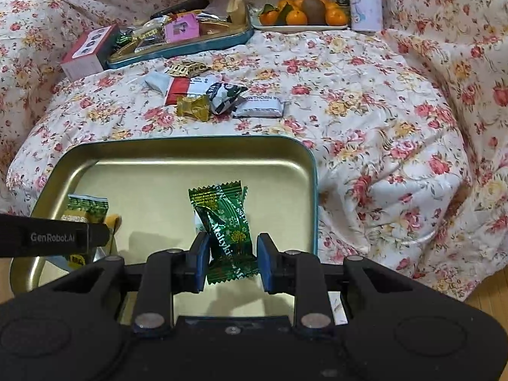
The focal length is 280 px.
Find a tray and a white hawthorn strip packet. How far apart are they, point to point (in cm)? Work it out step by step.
Tray: at (146, 177), depth ≈ 30.6 cm
White hawthorn strip packet: at (256, 105), depth ≈ 33.4 cm
Gap across the image ≈ 15.0 cm
Depth gap = 33.4 − 30.6 = 2.8 cm
Distance = √(gap across the image² + depth gap²) = √(15.0² + 2.8²) = 15.3 cm
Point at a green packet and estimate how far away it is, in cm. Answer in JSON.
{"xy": [218, 205], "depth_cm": 14.2}
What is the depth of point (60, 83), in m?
0.546
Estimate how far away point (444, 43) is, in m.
0.261
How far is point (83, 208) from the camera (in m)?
0.198
